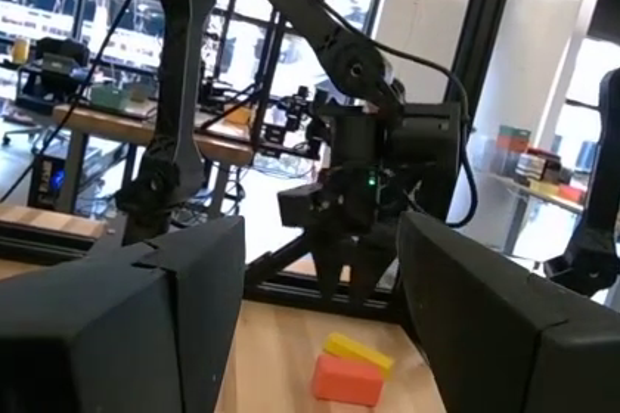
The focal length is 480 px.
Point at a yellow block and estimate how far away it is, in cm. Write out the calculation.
Pixel: (338, 339)
Edge pixels: (326, 340), (391, 367)
Apparent size = sqrt((391 - 326)^2 + (367 - 340)^2) = 70 px
Real size ≈ 7.6 cm
Distance from the camera = focal length * real size / apparent size = 480 * 7.6 / 70 = 52.1 cm
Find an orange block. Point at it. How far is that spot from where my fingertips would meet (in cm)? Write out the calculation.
Where the fingertips would meet: pixel (320, 235), depth ≈ 11.0 cm
Orange block: pixel (349, 378), depth ≈ 46.3 cm
Ahead = object depth - fingertip depth = 46.3 - 11.0 = 35.3 cm
Right of the fingertips ≈ 6.0 cm
Down from the fingertips ≈ 20.1 cm
Total distance = sqrt(ahead^2 + right^2 + down^2) = sqrt(35.3^2 + 6.0^2 + 20.1^2) = 41.1 cm
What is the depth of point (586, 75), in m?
4.403
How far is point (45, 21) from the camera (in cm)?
385.9
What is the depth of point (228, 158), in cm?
188.6
